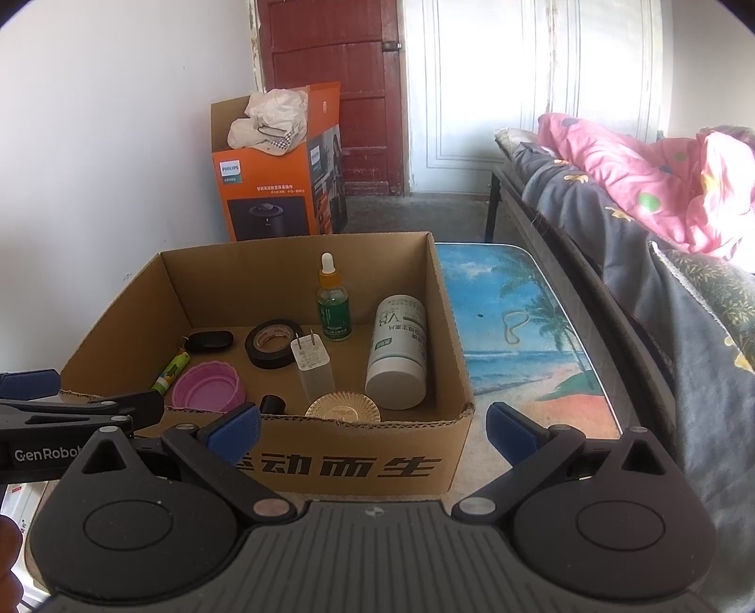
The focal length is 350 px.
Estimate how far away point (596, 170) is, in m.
0.643
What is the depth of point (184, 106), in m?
1.029
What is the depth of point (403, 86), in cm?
157.8
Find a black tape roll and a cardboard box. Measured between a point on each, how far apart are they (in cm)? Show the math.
Black tape roll: at (276, 328), depth ≈ 37.6 cm
Cardboard box: at (234, 286), depth ≈ 36.9 cm
Gap in the image plane ≈ 6.7 cm
Depth gap = 37.6 - 36.9 = 0.7 cm
Straight-line distance = √(gap in the image plane² + depth gap²) = √(6.7² + 0.7²) = 6.7 cm
